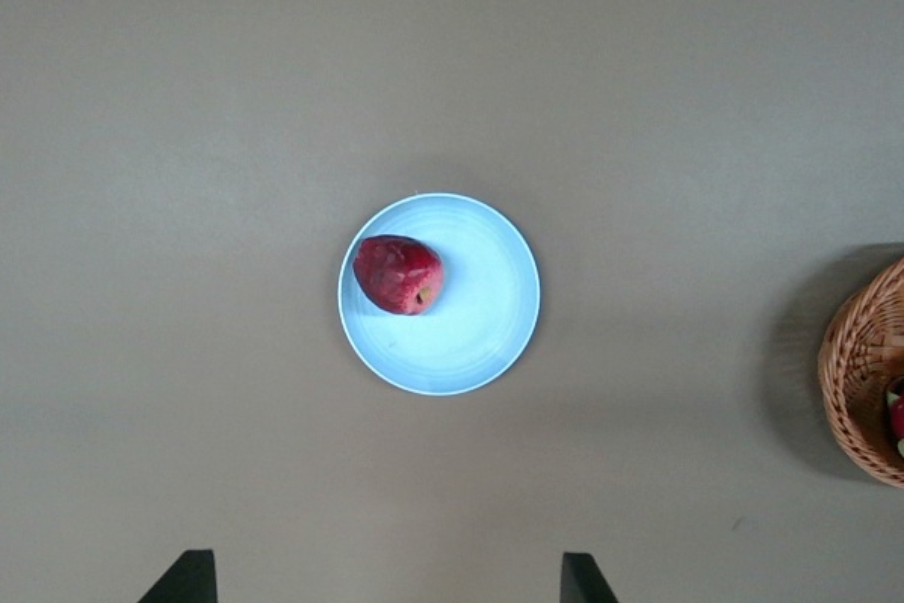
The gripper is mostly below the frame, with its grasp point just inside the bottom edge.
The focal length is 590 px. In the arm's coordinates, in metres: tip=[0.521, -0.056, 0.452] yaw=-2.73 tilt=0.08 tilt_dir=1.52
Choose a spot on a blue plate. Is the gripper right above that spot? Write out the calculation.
Blue plate: pixel (448, 351)
Going straight down, the gripper lands at: (431, 356)
Offset right in the image ≈ 0.017 m
Offset up in the image ≈ 0.004 m
Image right, in the arm's axes = (cos(yaw), sin(yaw)) = (cos(-2.73), sin(-2.73)) = (-0.916, -0.400)
Image up, in the arm's axes = (-sin(yaw), cos(yaw)) = (0.400, -0.916)
Move = offset right × image right + offset up × image up = 0.017 × (-0.916, -0.400) + 0.004 × (0.400, -0.916) = (-0.014, -0.010) m
Target = tip + move = (0.521, -0.056) + (-0.014, -0.010) = (0.507, -0.066) m
Length of the move = √((-0.014)² + (-0.010)²) = 0.017 m
Lined up (within 0.02 m)? 0.017 < 0.02, so yes
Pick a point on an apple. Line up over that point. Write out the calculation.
Apple: pixel (398, 269)
Going straight down, the gripper lands at: (431, 356)
Offset right in the image ≈ -0.026 m
Offset up in the image ≈ 0.089 m
Image right, in the arm's axes = (cos(yaw), sin(yaw)) = (cos(-2.73), sin(-2.73)) = (-0.916, -0.400)
Image up, in the arm's axes = (-sin(yaw), cos(yaw)) = (0.400, -0.916)
Move = offset right × image right + offset up × image up = -0.026 × (-0.916, -0.400) + 0.089 × (0.400, -0.916) = (0.059, -0.071) m
Target = tip + move = (0.521, -0.056) + (0.059, -0.071) = (0.580, -0.127) m
Length of the move = √(0.059² + (-0.071)²) = 0.092 m
Lined up before the move (within 0.02 m)? 0.092 ≥ 0.02, so no
